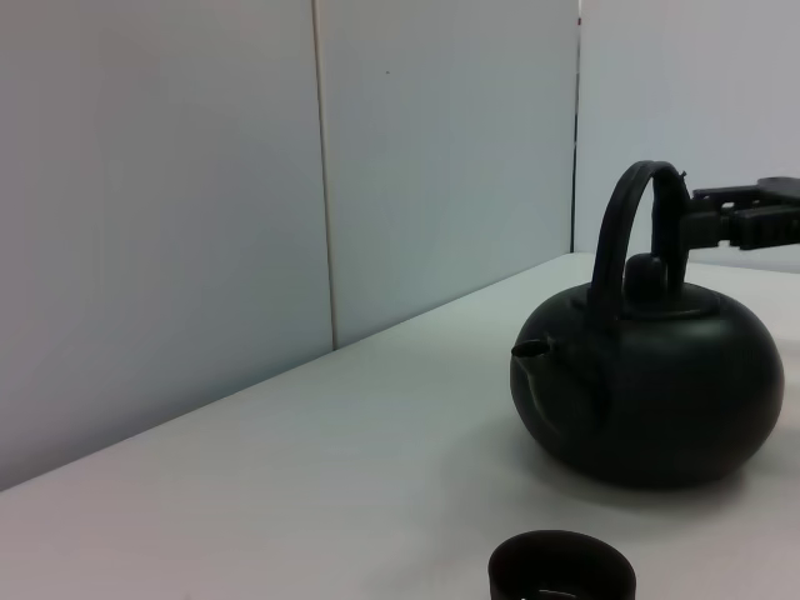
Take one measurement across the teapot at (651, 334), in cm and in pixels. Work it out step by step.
Physical size ≈ 16.1 cm
Edge pixels: (634, 488), (670, 164)
Size in pixels = √((670 − 634)² + (488 − 164)²) = 326 px
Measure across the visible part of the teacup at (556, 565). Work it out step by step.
Physical size ≈ 4.9 cm
Edge pixels: (489, 565), (630, 565)
Size in pixels = 630 − 489 = 141 px
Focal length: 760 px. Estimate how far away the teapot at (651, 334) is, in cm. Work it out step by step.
Distance = focal length × physical size / size in pixels = 760 × 16.1 / 326 = 37.5 cm
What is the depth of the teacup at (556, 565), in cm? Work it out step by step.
Distance = focal length × physical size / size in pixels = 760 × 4.9 / 141 = 26.4 cm
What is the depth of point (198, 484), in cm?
40.6
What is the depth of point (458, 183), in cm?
69.3
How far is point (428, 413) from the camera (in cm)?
47.7
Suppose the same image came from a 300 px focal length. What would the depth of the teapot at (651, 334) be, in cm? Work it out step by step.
Distance = focal length × physical size / size in pixels = 300 × 16.1 / 326 = 14.8 cm
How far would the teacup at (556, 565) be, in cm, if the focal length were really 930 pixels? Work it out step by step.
Distance = focal length × physical size / size in pixels = 930 × 4.9 / 141 = 32.3 cm
